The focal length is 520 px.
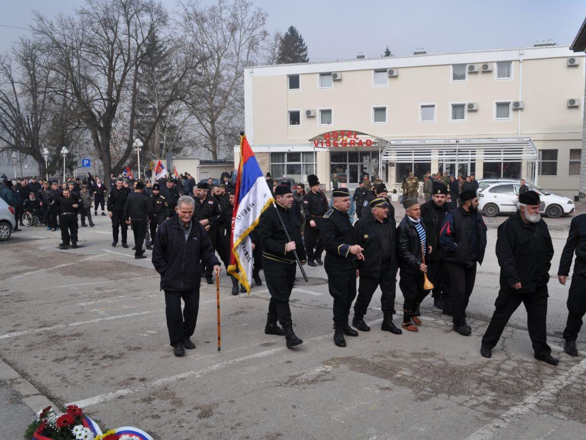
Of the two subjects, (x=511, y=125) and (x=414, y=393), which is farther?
(x=511, y=125)

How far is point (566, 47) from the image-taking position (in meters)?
34.4

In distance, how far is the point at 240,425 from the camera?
438cm

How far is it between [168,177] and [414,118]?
26776 millimetres

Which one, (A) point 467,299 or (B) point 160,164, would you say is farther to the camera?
(B) point 160,164

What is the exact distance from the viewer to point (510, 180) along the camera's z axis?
2323 centimetres

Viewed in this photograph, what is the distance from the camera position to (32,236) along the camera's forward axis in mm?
18534

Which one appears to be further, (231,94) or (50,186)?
(231,94)

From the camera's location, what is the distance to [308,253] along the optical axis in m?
12.0

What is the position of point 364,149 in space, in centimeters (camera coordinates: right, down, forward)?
(547, -541, 3969)

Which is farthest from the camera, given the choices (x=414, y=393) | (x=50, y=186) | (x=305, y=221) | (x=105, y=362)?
(x=50, y=186)

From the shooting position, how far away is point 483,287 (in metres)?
9.58

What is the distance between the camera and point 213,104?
52.2 m

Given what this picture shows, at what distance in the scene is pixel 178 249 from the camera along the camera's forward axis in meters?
6.16

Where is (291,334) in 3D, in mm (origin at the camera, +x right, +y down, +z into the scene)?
(-12, 1385, 6279)

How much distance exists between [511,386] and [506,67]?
36005 millimetres

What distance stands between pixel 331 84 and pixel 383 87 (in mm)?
4113

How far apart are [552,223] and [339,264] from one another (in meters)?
15.6

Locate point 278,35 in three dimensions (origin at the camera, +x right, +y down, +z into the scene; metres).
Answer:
(-1.68, -21.44, 60.57)

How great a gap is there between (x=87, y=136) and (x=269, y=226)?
46.7m

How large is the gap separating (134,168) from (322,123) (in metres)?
29.8

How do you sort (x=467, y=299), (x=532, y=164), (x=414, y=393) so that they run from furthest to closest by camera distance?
(x=532, y=164)
(x=467, y=299)
(x=414, y=393)

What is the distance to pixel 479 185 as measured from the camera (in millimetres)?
24061
